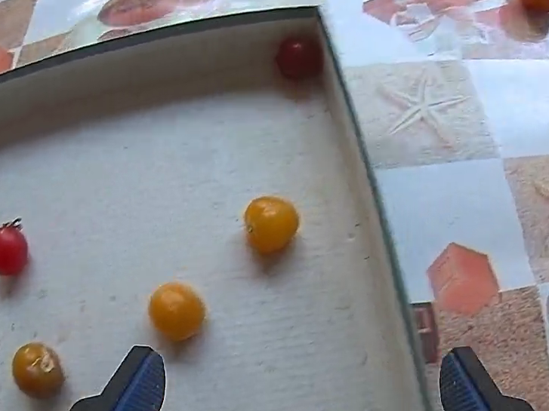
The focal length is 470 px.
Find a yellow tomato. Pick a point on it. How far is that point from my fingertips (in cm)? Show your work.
Where the fingertips would meet: at (300, 351), depth: about 13.1 cm
Yellow tomato: at (273, 220), depth: about 17.8 cm
Ahead = object depth - fingertip depth = 17.8 - 13.1 = 4.7 cm
Right of the fingertips: about -1.0 cm
Down from the fingertips: about -3.9 cm
Distance = sqrt(ahead^2 + right^2 + down^2) = sqrt(4.7^2 + (-1.0)^2 + (-3.9)^2) = 6.2 cm
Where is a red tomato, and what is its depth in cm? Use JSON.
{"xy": [4, 243], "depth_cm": 17.5}
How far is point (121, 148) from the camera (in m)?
0.210
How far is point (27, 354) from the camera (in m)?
0.155
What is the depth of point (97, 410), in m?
0.080
